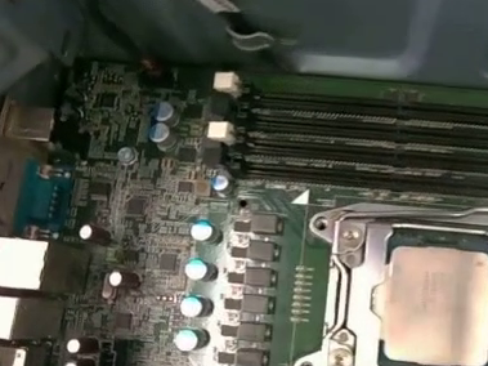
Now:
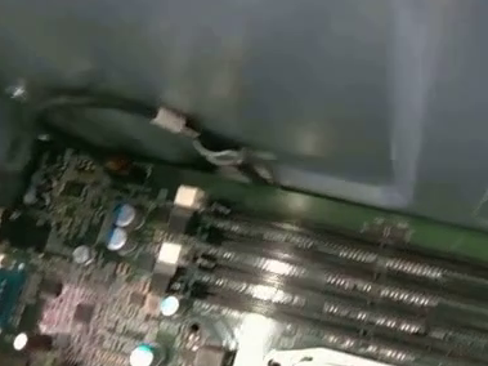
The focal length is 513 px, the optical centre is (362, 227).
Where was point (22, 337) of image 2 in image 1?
[86, 228]
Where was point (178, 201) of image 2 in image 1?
[217, 86]
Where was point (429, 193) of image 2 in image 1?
[440, 44]
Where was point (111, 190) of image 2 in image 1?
[142, 96]
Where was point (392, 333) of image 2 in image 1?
[419, 179]
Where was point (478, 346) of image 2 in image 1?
out of view
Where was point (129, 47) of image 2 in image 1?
out of view
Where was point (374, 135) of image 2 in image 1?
out of view
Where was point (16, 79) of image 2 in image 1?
out of view
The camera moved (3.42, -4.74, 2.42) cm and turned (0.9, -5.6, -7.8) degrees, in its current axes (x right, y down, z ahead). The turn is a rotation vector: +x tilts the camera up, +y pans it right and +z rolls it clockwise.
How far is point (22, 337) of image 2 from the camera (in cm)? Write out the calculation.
In image 1: (86, 228)
Lens distortion: too large to triangulate
Depth: about 17.5 cm
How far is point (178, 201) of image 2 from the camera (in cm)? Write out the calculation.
In image 1: (217, 86)
Lens distortion: small
With the camera's turn undone = (217, 86) rotated by (-0.9, 5.6, 7.8) degrees = (289, 83)
Disparity in y = 83 - 201 = -118 px
Pixels from centre = 83 - 227 = -144 px
Depth = (focal length * move down - pixels from centre * move ahead) / disparity = (513 * (-4.74) - (-144) * 2.42) / (-118) = (-2431.62 - (-348.48)) / (-118) = -2083.14 / (-118) = 17.7 cm
